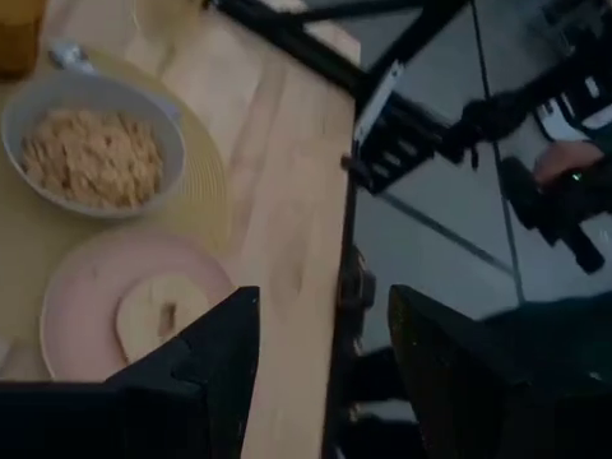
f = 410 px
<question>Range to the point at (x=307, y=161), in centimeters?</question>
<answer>66.9 centimeters.</answer>
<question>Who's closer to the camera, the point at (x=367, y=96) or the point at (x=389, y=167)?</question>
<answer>The point at (x=367, y=96).</answer>
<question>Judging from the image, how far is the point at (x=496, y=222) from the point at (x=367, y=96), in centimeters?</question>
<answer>235.5 centimeters.</answer>
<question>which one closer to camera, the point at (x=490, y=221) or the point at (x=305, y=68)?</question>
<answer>The point at (x=305, y=68).</answer>
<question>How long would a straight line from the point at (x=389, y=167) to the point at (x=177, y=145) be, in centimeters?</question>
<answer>58.8 centimeters.</answer>
